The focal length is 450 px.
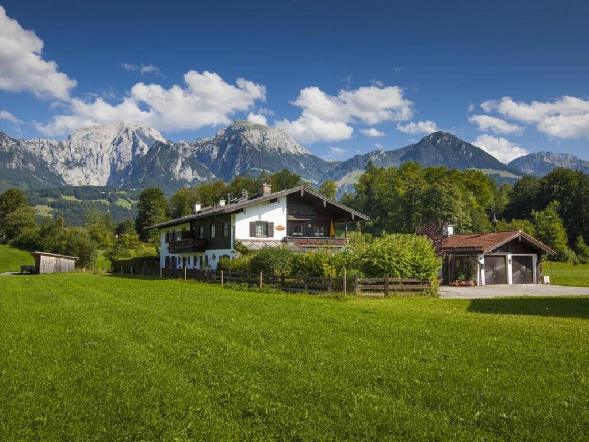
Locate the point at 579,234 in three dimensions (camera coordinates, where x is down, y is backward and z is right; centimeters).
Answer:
(224, -7488, 4731)

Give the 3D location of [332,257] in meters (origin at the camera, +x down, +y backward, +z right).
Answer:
(2.05, -25.28, 2.11)

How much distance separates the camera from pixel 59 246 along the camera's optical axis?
2776 inches

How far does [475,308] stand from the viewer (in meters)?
16.9

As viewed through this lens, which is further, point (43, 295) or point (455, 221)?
point (455, 221)

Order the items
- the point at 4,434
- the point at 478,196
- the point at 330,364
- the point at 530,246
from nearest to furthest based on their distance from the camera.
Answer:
the point at 4,434 < the point at 330,364 < the point at 530,246 < the point at 478,196

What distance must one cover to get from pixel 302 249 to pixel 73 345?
2781 cm

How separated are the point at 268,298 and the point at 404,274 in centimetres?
776

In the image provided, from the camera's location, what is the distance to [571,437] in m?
5.11

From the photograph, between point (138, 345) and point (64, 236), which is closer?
point (138, 345)

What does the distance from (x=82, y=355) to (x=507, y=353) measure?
8323mm

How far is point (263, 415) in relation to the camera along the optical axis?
5.74 m

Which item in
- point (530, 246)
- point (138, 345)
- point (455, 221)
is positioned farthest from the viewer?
point (455, 221)

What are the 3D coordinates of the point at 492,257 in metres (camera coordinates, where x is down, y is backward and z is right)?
(2.94, -36.28, 15.94)

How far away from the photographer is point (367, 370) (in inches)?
299

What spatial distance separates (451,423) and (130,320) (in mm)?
10044

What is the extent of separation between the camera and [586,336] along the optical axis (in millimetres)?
10672

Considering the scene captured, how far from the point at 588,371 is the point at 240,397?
19.3 feet

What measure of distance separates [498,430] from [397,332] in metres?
5.81

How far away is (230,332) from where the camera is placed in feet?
35.9

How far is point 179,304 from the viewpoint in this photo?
17391 mm

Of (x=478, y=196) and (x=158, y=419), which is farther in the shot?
(x=478, y=196)

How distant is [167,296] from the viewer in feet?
68.6
